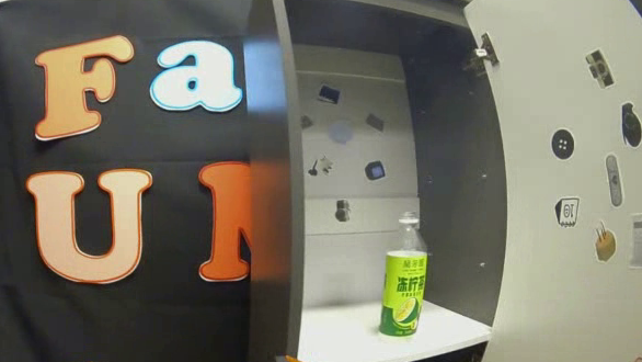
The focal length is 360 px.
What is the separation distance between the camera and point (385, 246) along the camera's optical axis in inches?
29.70

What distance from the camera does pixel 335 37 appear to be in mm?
721

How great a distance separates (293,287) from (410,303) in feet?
0.745

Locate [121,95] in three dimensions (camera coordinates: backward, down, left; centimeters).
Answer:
(-79.0, -27.0, 50.6)

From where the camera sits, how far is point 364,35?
2.291 feet

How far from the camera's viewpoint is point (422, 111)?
30.80 inches

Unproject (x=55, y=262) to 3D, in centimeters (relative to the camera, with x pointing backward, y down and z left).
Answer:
(-67.8, 23.9, 66.1)

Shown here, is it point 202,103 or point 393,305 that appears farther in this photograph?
point 202,103

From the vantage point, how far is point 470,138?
0.631 metres

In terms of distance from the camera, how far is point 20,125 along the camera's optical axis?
675 millimetres

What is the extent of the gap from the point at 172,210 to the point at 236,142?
9.93 inches

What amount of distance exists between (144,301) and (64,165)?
46.0 cm

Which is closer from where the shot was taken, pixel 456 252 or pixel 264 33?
pixel 264 33

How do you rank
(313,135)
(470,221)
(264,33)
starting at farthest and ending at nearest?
(313,135)
(470,221)
(264,33)

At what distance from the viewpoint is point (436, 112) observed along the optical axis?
2.396ft

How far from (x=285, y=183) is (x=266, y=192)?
0.130 meters

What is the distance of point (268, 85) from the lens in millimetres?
486

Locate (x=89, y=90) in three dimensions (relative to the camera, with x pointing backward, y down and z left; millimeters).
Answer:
(-762, -297, 594)

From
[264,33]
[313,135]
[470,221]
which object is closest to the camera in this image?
[264,33]

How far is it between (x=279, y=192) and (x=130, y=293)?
1.911 feet

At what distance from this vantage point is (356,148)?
776mm

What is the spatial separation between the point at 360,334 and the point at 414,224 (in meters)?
0.213

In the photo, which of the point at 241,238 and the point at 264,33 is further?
the point at 241,238
